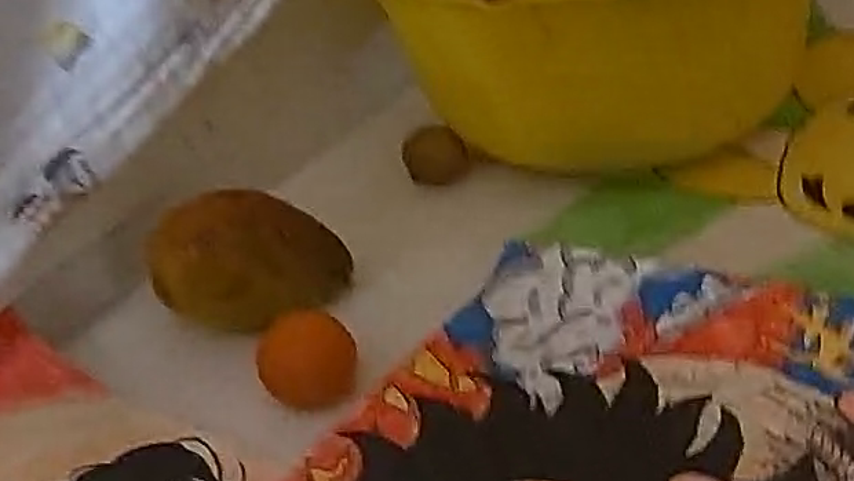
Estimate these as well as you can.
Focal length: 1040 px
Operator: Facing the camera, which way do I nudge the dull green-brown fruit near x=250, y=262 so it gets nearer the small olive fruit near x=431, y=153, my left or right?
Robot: left
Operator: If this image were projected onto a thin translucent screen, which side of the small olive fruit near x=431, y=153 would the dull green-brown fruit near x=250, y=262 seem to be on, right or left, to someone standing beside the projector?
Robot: left
